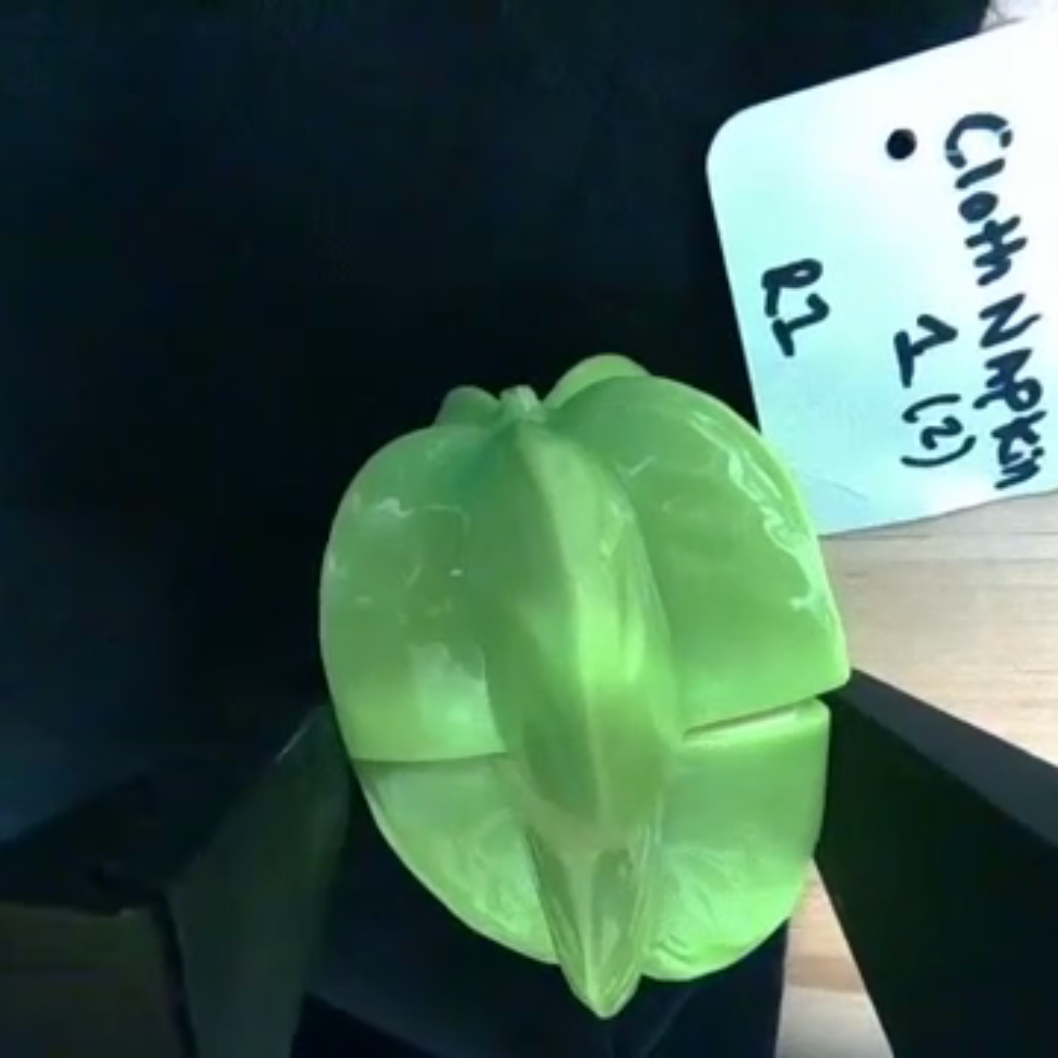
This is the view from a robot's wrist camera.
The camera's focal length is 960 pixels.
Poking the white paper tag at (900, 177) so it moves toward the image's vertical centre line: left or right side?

right

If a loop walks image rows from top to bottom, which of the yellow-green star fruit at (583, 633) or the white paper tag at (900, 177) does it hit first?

the white paper tag

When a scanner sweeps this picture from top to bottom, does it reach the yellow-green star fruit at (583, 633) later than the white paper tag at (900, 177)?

yes

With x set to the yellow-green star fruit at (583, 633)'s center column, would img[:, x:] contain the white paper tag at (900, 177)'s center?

yes

